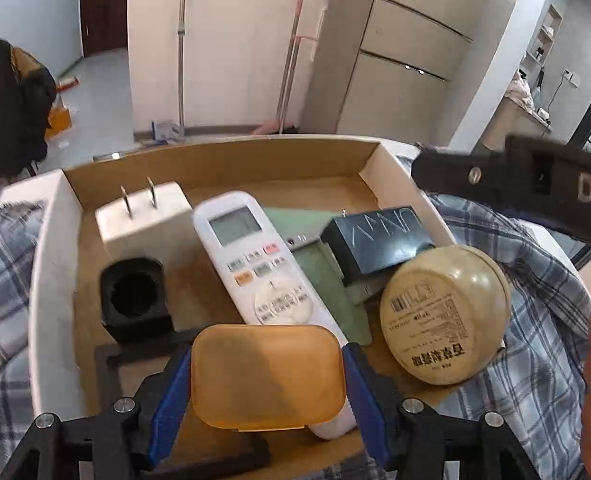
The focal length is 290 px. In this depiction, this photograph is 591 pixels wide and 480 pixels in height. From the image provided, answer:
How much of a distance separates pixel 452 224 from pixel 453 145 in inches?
61.81

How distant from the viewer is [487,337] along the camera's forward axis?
0.360ft

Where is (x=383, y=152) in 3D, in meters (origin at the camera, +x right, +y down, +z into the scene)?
(0.071, -0.071, 0.221)

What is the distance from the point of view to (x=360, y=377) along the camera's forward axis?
87 millimetres

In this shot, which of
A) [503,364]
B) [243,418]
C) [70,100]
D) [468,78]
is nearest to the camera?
[243,418]

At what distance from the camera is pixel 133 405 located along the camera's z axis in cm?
6.3

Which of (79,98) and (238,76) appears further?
(79,98)

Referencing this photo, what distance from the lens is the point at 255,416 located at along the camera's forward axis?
0.09 metres

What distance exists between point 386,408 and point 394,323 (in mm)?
78

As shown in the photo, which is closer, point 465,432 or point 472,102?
point 465,432

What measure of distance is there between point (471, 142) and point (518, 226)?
5.338 feet

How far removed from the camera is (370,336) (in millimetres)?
159

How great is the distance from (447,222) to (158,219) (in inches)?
9.48

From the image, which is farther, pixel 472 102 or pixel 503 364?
pixel 472 102

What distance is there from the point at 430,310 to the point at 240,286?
93 millimetres

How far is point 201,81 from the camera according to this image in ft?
4.14

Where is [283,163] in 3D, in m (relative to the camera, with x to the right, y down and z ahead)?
(-0.008, -0.056, 0.208)

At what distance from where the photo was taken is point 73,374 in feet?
0.33

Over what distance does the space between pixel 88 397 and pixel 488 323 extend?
0.641ft

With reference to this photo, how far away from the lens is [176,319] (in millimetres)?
137

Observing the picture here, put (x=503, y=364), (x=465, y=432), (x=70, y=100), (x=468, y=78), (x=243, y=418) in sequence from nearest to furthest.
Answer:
(x=465, y=432) → (x=243, y=418) → (x=503, y=364) → (x=468, y=78) → (x=70, y=100)

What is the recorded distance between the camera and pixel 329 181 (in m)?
0.23

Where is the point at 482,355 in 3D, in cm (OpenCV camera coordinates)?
(9.3, 5.2, 11.2)
